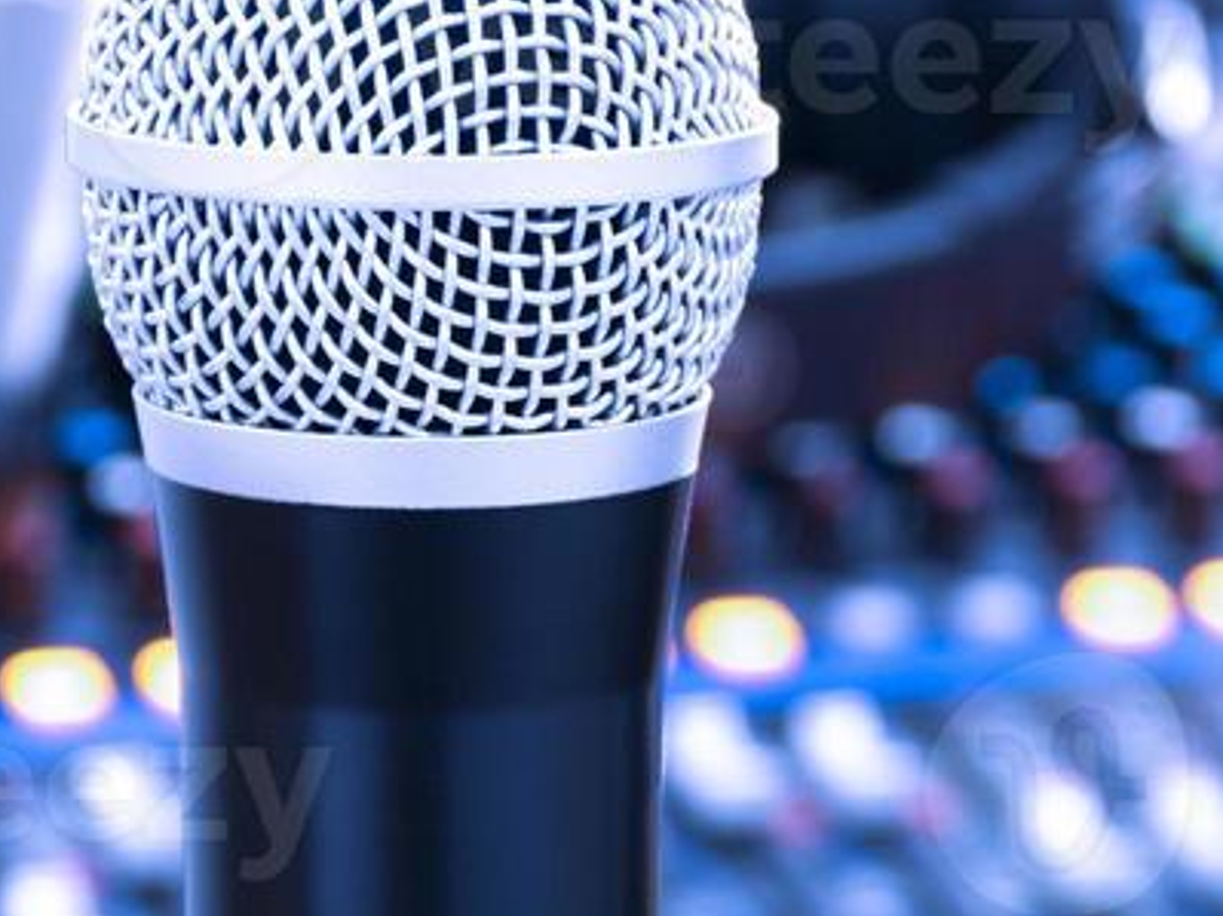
the silver band on microphone near (424, 170) overall length (centimetres) ... 5
